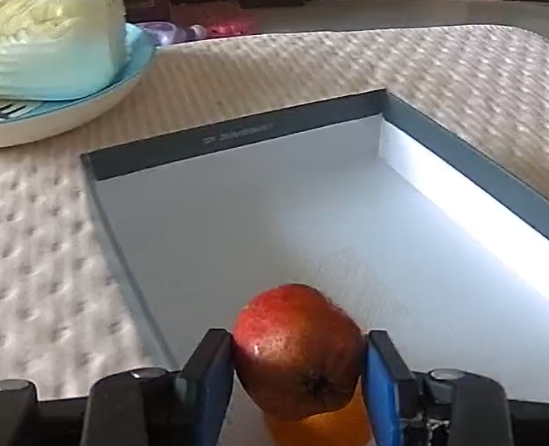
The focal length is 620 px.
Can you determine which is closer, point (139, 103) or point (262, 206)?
point (262, 206)

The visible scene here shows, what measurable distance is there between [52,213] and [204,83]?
0.580 feet

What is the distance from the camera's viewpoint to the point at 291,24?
205.2 centimetres

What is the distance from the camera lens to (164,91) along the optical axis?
1.413 feet

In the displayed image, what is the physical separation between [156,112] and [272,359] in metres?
0.296

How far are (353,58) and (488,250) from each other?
260 mm

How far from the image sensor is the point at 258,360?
0.143m

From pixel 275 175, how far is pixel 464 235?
0.335ft

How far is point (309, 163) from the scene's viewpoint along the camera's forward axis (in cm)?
33.6

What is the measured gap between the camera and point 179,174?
30.3 centimetres

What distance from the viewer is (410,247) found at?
29.3 cm

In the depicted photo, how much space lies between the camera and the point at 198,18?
1823 millimetres

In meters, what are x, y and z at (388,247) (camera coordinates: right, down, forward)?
(0.054, 0.012, 0.293)

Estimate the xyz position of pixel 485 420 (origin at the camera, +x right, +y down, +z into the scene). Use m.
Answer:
(0.032, 0.030, 0.088)

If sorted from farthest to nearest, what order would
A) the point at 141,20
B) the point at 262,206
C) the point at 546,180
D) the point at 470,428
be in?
the point at 141,20 > the point at 546,180 > the point at 262,206 > the point at 470,428

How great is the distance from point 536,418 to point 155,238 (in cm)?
22.3

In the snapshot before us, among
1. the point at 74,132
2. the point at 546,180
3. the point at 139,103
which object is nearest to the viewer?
the point at 546,180

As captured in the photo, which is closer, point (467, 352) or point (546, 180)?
point (467, 352)

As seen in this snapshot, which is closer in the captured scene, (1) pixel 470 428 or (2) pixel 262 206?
(1) pixel 470 428

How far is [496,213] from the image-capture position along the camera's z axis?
28.4 centimetres

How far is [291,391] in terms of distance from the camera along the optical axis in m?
0.142

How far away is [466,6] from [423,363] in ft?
8.242

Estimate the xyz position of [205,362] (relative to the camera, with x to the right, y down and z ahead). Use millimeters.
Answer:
(-14, 29, 126)
